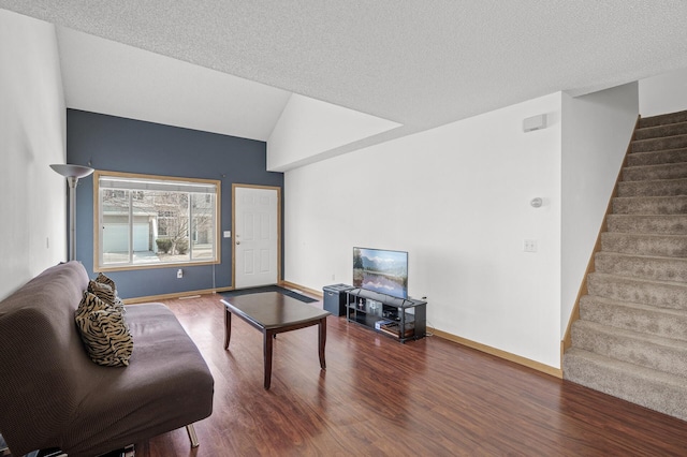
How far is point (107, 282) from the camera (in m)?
3.029
